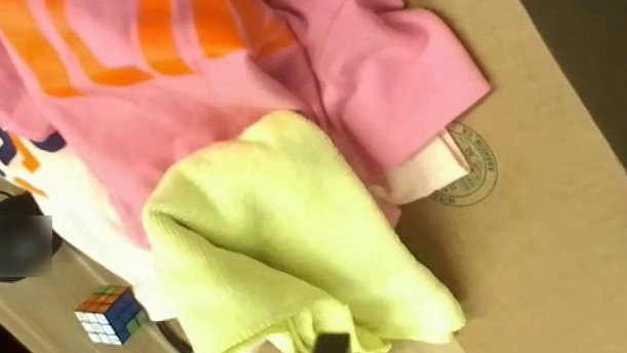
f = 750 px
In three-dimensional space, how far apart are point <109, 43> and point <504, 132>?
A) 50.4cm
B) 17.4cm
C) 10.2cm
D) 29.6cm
B) 17.4cm
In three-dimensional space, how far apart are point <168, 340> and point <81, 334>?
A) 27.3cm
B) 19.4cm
B) 19.4cm
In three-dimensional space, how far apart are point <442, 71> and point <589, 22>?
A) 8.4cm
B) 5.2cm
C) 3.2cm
A) 8.4cm
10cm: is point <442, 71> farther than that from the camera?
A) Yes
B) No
A) Yes
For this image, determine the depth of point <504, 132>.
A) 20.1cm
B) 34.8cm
B) 34.8cm
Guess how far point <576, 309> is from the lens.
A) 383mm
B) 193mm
A) 383mm
